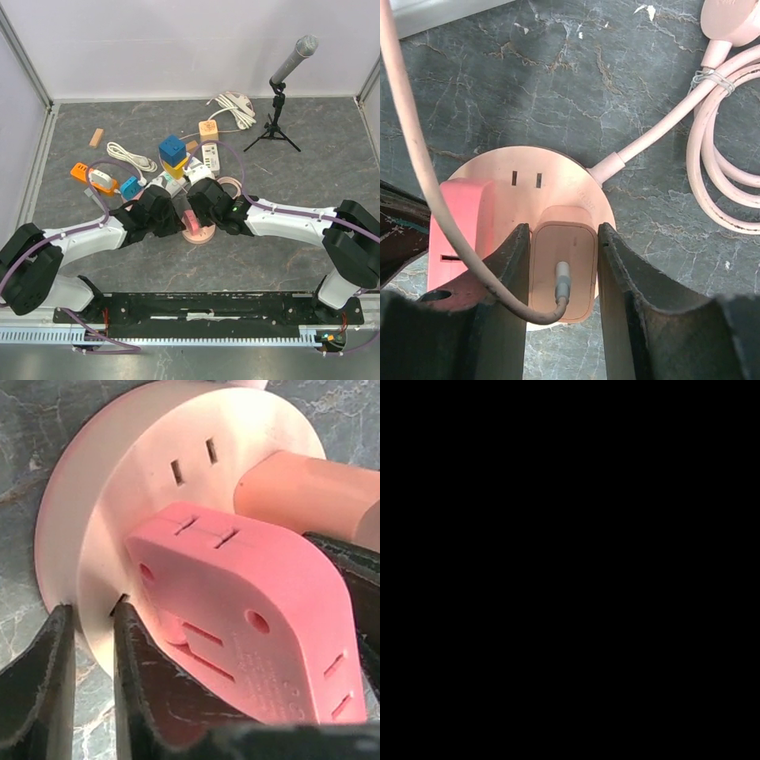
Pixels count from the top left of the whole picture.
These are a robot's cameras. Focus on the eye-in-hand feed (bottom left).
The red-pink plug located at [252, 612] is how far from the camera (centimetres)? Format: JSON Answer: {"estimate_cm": 11.5}
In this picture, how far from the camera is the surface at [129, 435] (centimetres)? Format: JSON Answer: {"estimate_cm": 13.9}
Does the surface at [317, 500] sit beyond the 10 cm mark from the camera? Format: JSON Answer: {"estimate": true}
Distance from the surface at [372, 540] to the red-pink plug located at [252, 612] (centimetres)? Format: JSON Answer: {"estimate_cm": 4.2}
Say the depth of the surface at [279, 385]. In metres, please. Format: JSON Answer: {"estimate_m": 0.199}
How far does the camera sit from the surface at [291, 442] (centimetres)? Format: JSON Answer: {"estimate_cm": 16.9}
